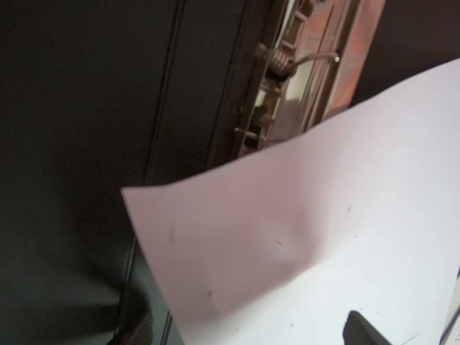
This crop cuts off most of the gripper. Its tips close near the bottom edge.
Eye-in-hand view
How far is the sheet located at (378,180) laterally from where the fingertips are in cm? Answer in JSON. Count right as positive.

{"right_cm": 7.1}

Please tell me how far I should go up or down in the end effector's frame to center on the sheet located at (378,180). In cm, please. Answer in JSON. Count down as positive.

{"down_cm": -4.1}

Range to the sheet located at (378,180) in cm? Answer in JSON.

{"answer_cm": 12.0}

